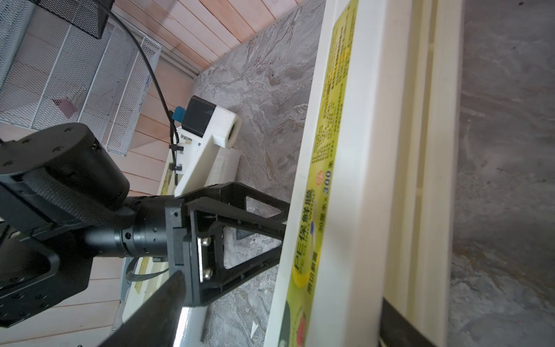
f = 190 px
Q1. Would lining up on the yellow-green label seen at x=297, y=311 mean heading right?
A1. Yes

